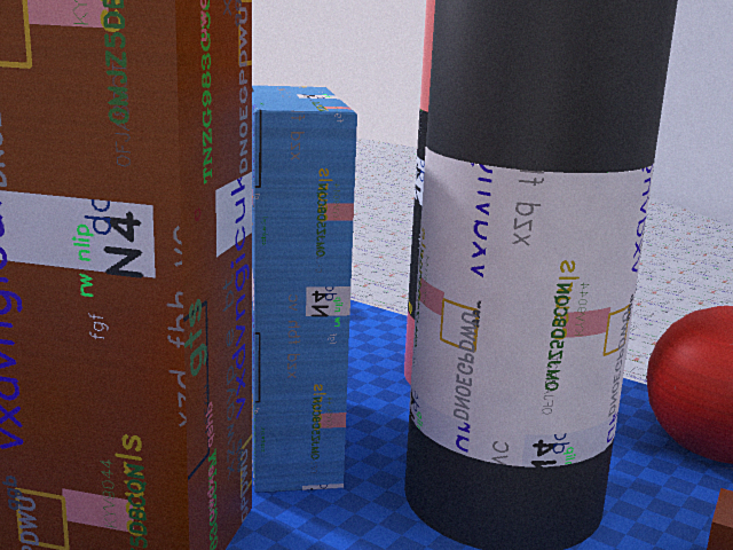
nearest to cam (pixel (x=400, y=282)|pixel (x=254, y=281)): pixel (x=254, y=281)
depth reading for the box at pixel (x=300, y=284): 35.0 cm
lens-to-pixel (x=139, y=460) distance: 29.3 cm
